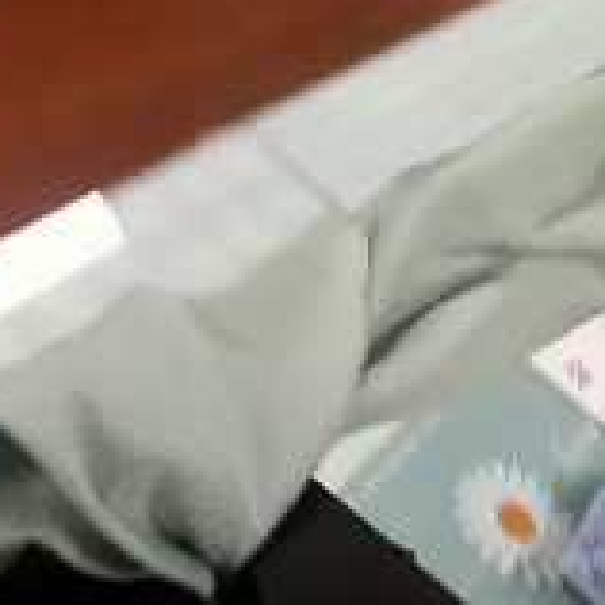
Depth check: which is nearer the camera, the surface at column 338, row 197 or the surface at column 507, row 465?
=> The surface at column 507, row 465.
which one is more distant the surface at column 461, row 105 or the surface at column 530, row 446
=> The surface at column 461, row 105.
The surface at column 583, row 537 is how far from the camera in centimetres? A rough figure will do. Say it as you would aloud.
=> Eighty-seven centimetres.
